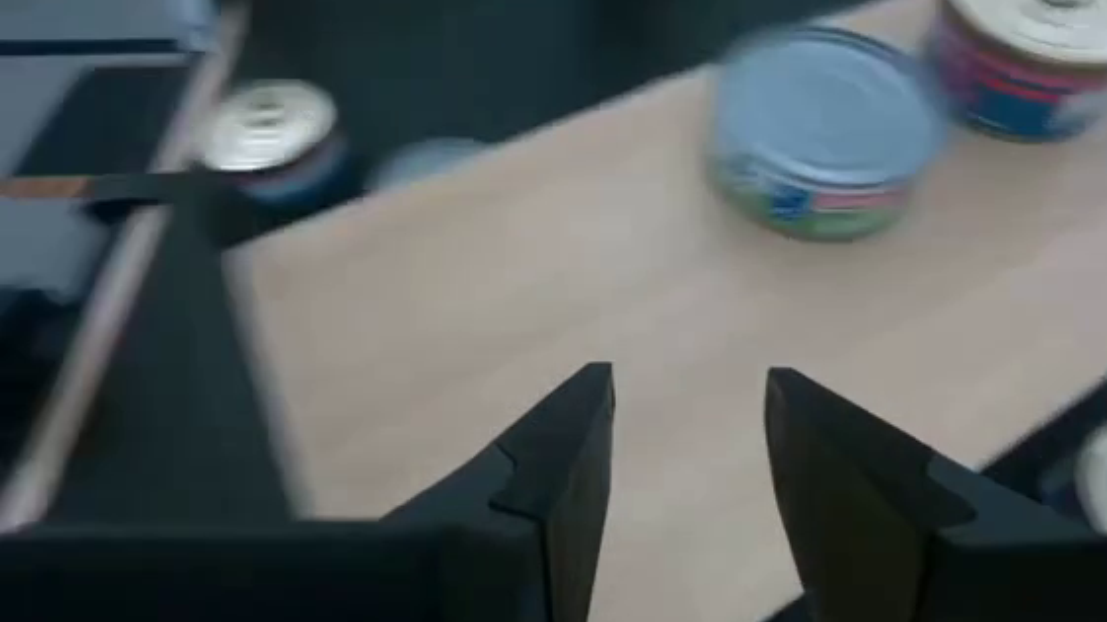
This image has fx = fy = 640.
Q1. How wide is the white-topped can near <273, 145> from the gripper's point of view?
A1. 9 cm

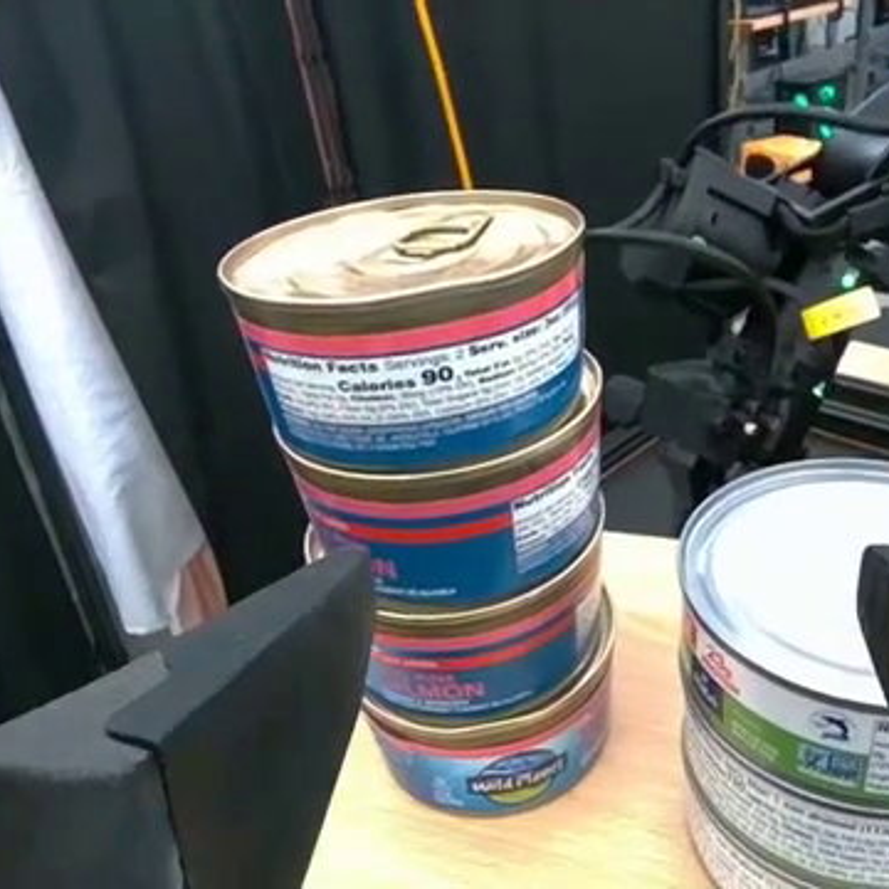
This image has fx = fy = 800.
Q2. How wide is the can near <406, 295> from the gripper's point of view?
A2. 8 cm

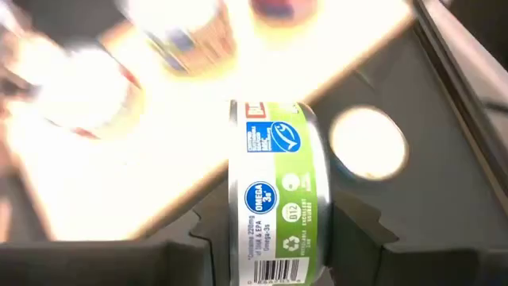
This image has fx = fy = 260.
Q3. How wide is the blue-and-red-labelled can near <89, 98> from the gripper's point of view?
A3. 9 cm

